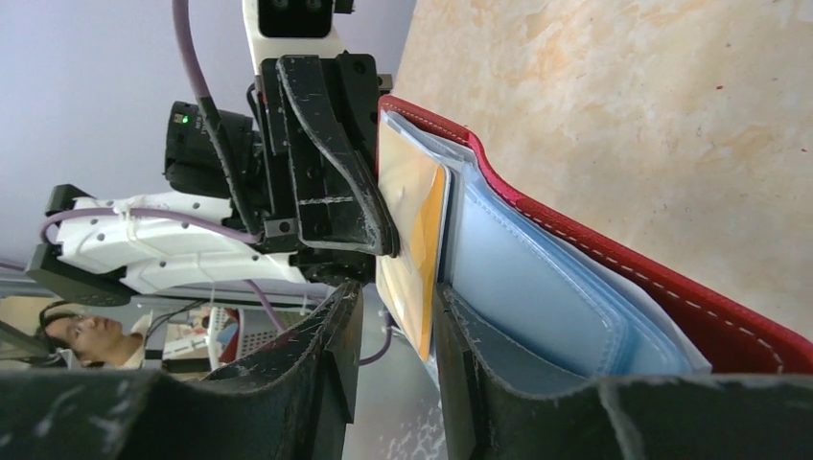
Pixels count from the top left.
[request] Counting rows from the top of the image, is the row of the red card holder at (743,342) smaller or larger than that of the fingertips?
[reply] larger
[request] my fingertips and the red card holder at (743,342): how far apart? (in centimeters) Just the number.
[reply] 9.8
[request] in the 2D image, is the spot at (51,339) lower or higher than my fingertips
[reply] lower
